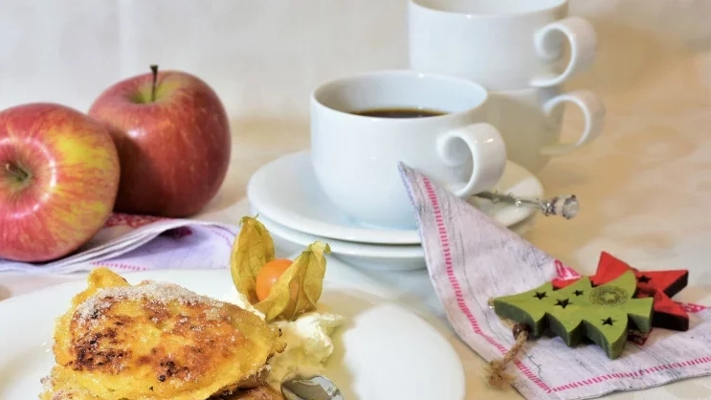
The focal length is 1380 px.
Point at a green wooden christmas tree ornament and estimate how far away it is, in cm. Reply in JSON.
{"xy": [582, 311], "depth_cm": 60.0}
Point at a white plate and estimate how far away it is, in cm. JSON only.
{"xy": [322, 218], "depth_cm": 69.0}
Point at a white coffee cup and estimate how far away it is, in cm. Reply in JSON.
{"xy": [393, 142], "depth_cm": 65.3}
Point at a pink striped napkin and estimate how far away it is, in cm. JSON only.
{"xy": [115, 248], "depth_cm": 69.1}
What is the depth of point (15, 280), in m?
0.678
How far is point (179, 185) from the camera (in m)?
0.744
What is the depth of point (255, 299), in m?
0.605
